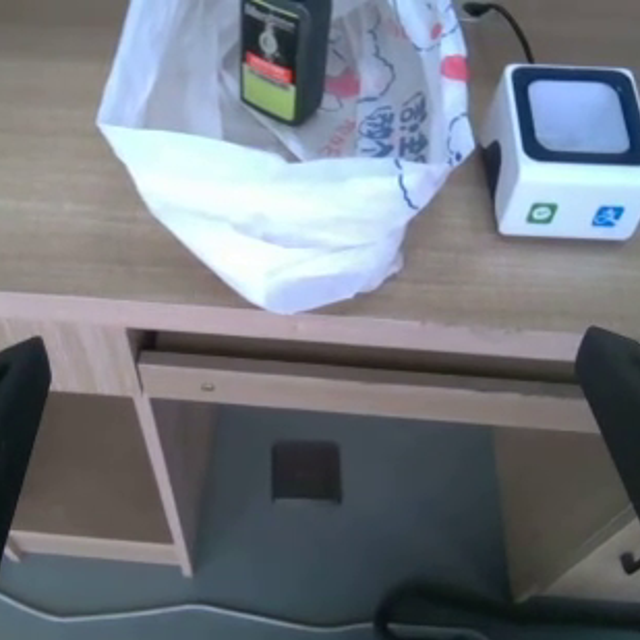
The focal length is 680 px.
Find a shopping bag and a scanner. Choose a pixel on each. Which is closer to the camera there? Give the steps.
Shopping bag: at (278, 197), depth ≈ 38.8 cm
Scanner: at (580, 146), depth ≈ 43.8 cm
Compare the depths: 38.8 < 43.8
Closer: shopping bag
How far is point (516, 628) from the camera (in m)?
0.977
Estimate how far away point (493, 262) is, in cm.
45.9
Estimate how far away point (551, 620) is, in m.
0.980
